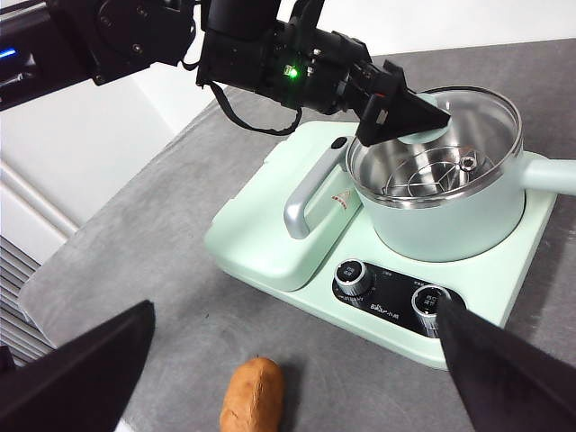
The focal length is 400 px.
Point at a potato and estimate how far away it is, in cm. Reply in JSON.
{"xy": [255, 393], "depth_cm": 38.6}
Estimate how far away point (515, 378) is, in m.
0.085
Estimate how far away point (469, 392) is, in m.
0.104
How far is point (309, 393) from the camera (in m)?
0.416
